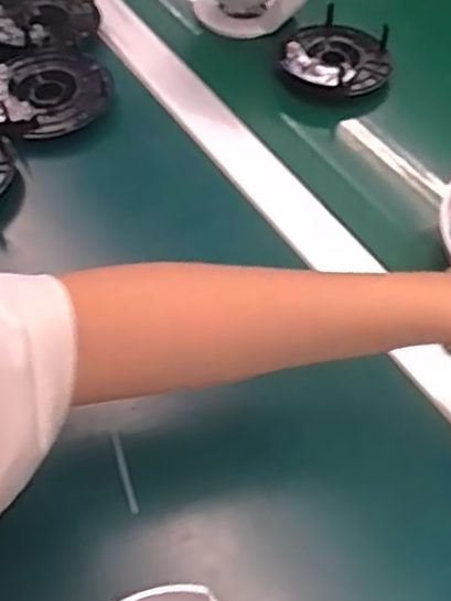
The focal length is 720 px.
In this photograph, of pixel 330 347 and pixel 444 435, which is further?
pixel 444 435

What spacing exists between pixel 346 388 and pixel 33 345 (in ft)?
0.618

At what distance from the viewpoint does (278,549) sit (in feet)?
1.297

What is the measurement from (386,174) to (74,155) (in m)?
0.286

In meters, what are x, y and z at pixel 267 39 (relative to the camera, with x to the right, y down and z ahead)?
(0.039, -0.245, 0.654)

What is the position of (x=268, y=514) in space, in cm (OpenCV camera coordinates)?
(2.4, 11.5, 40.4)

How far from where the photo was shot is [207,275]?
340 mm

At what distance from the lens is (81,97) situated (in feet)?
1.875

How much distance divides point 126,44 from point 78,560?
458 mm

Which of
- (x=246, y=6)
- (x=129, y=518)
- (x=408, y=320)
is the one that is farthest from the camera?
(x=246, y=6)

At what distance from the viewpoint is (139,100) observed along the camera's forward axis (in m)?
0.584

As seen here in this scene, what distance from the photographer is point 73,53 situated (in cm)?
60.6

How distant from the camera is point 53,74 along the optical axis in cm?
58.9

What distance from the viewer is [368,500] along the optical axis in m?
0.403

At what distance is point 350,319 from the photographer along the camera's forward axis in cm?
33.9

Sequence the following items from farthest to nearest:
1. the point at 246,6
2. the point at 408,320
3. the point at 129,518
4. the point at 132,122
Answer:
the point at 246,6 → the point at 132,122 → the point at 129,518 → the point at 408,320

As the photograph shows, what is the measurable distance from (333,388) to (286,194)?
33.6 cm

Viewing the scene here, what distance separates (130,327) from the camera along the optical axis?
1.128 ft

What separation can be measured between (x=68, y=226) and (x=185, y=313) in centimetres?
23.0

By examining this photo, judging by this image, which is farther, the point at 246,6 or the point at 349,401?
the point at 246,6

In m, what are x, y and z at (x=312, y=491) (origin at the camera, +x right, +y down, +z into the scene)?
(0.049, 0.104, 0.407)

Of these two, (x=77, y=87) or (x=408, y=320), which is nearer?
(x=408, y=320)

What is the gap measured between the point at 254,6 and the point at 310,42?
7.0 cm
